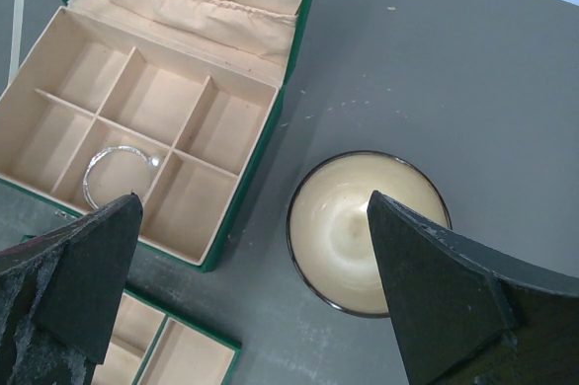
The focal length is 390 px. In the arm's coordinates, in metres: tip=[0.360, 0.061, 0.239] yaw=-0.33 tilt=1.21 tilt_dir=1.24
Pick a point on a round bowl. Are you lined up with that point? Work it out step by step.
Round bowl: at (328, 236)
Spot straight below the gripper: (253, 251)
Gap right in the picture: about 0.068 m
Gap up in the picture: about 0.012 m
Picture right, in the arm's axes = (cos(yaw), sin(yaw)) = (cos(-0.33), sin(-0.33)) = (0.946, -0.324)
Picture up, in the arm's axes = (-sin(yaw), cos(yaw)) = (0.324, 0.946)
Move = gap right * picture right + gap up * picture up = 0.068 * (0.946, -0.324) + 0.012 * (0.324, 0.946) = (0.068, -0.011) m
Goal = tip + move = (0.360, 0.061) + (0.068, -0.011) = (0.428, 0.050) m
Length of the move = sqrt(0.068^2 + (-0.011)^2) = 0.069 m
Lined up (within 0.02 m)? 0.069 >= 0.02, so no
